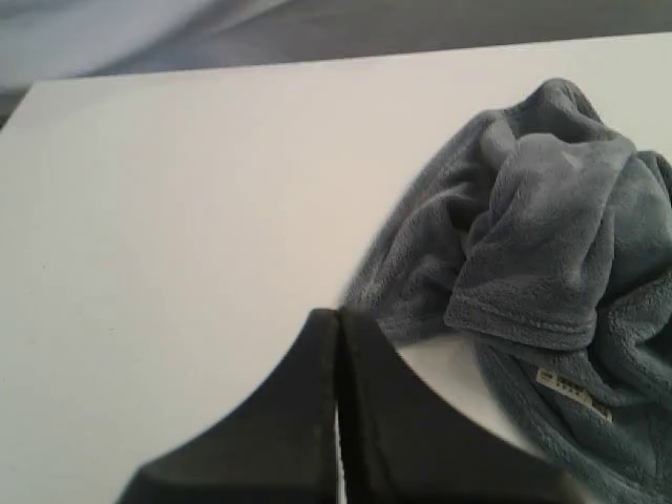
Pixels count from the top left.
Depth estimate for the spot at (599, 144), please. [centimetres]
Roughly 40.7 cm.
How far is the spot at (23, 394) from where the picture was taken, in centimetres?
Somewhere near 43.4 cm.
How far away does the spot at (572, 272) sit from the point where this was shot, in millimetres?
Around 339 mm.
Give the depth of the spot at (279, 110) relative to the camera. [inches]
The camera is 25.0 in from the spot at (279, 110).
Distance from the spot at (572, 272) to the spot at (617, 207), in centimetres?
Around 6.9 cm, point to point.
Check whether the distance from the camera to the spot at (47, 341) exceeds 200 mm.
yes
